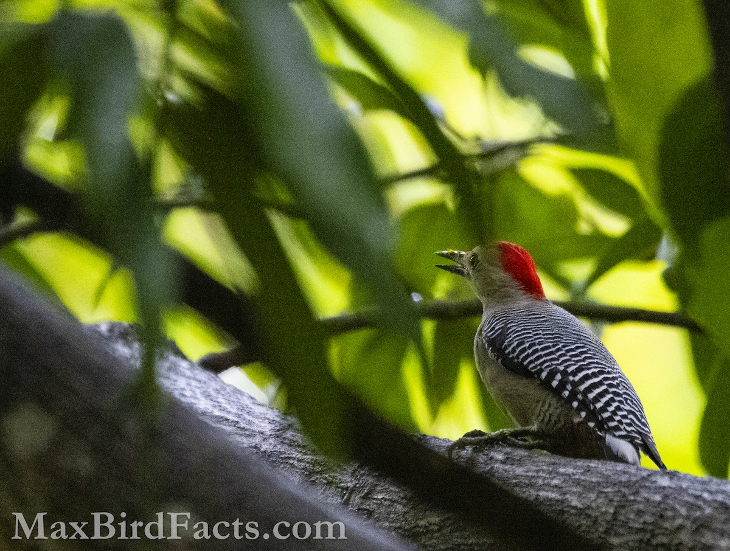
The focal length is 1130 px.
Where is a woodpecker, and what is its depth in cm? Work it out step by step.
Pixel: (550, 362)
Opposite edges: (453, 250), (659, 467)
Span in pixels = √((659 - 453)² + (467 - 250)²) = 299 px
Real span ≈ 14.8 cm
Depth = focal length · real span / span in pixels = 1130 · 14.8 / 299 = 55.9 cm
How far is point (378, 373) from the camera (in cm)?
45.7
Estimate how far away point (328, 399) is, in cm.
27.3
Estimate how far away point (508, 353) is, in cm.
56.8
